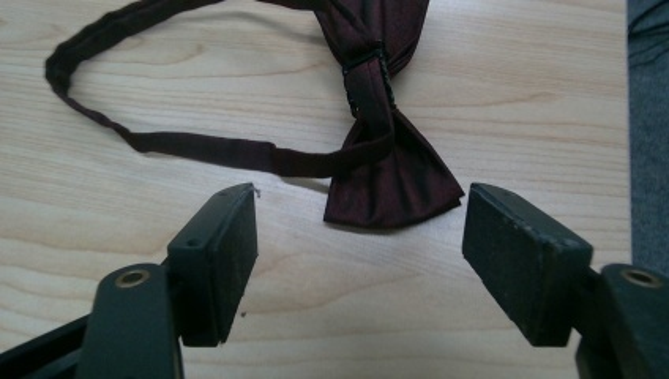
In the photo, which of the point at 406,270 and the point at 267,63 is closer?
the point at 406,270

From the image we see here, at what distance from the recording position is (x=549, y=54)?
0.17 metres

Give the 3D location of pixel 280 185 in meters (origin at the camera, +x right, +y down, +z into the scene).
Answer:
(-0.025, -0.002, 0.161)

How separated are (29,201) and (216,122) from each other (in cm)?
9.8

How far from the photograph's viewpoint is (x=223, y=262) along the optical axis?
0.07 m

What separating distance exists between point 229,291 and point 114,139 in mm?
135

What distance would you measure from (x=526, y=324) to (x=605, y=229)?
0.11 m

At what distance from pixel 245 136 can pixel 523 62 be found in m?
0.14

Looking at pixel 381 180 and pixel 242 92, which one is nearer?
pixel 381 180

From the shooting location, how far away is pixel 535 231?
2.83 inches

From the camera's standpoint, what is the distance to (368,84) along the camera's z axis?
0.14 metres

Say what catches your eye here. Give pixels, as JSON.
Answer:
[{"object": "maroon bow tie", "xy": [379, 119]}]

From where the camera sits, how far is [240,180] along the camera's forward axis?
0.532 ft

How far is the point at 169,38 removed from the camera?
18.3cm

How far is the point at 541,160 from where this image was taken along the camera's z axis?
15.8 centimetres

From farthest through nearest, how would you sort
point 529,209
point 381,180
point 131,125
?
1. point 131,125
2. point 381,180
3. point 529,209

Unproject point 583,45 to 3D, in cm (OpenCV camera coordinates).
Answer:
(12.5, -7.2, 17.1)

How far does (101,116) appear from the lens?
0.563 feet
